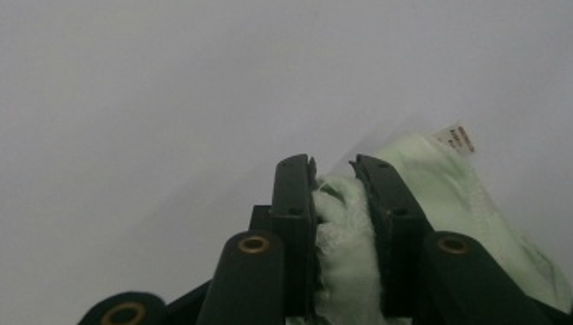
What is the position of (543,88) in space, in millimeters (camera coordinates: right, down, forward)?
(135, -39, 191)

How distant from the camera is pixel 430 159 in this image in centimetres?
14.2

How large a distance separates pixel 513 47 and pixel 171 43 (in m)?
0.189

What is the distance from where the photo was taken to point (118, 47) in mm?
200

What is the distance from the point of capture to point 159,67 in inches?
7.59

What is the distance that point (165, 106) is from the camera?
18.1 centimetres

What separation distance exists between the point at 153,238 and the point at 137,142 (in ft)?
0.153

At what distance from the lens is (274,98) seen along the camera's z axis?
0.186 metres

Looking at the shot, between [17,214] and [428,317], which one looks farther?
[17,214]

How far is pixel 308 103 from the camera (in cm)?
18.5

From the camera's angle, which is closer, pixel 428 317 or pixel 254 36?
pixel 428 317

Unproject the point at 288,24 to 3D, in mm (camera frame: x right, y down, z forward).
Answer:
(1, -77, 208)

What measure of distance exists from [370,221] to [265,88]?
0.384 feet

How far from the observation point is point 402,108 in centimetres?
18.4

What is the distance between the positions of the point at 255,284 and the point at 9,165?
0.160 m

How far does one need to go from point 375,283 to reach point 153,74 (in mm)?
157

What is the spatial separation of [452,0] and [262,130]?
0.144 m

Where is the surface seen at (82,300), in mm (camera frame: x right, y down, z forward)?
(-78, 53, 142)

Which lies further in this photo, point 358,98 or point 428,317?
point 358,98

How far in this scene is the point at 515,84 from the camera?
0.631 feet

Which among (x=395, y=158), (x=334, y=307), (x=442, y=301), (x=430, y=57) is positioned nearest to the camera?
(x=442, y=301)

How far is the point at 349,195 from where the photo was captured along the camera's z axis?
3.70 inches

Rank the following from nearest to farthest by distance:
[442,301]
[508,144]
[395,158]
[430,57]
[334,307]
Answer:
[442,301]
[334,307]
[395,158]
[508,144]
[430,57]
